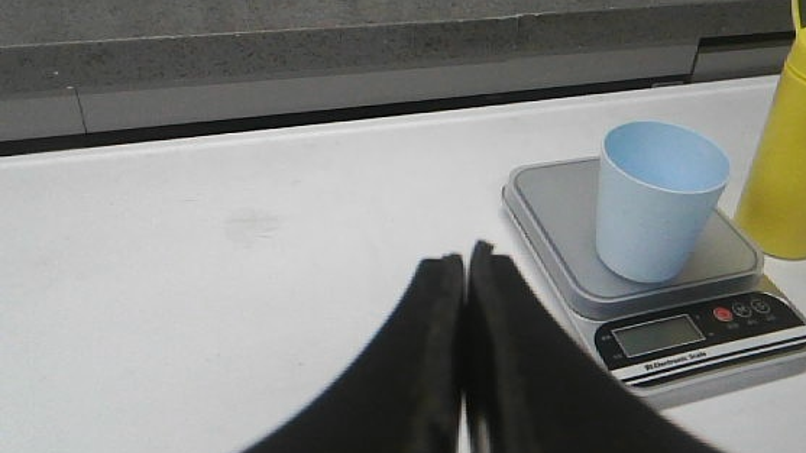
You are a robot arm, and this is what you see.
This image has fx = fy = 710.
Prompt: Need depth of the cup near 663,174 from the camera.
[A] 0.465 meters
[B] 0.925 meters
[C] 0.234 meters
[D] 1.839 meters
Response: A

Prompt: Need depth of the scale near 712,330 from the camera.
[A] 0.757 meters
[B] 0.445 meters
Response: B

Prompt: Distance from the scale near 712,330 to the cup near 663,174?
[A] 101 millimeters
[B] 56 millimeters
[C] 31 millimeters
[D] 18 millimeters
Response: A

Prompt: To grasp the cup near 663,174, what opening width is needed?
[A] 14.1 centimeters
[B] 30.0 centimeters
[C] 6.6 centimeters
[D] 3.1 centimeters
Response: C

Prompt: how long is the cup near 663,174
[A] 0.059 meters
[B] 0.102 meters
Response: B

